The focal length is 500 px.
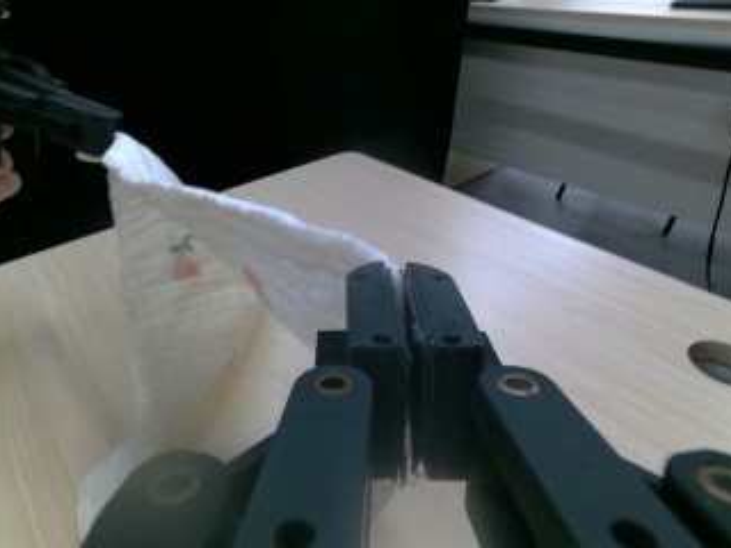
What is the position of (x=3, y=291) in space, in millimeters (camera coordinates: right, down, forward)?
(-362, 17, 483)

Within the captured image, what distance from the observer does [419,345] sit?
82 mm

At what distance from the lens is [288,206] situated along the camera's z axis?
623mm

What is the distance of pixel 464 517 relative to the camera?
0.28 meters

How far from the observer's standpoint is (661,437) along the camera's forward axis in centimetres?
32.1

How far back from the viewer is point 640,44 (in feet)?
3.19

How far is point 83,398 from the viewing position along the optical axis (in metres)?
0.36

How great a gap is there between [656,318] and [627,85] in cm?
114.4

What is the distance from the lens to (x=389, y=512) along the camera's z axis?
0.28 m

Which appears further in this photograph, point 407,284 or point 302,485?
point 407,284

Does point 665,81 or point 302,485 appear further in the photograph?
point 665,81

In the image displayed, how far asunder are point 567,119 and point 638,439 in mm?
1355

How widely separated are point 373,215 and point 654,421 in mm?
359

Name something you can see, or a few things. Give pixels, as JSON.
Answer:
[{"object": "cloth", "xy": [211, 284]}]

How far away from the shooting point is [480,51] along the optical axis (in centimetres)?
157.9

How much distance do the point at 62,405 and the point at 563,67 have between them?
4.883ft

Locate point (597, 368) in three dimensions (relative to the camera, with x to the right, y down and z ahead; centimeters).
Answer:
(17.2, 7.0, 37.3)

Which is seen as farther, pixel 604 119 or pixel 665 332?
pixel 604 119
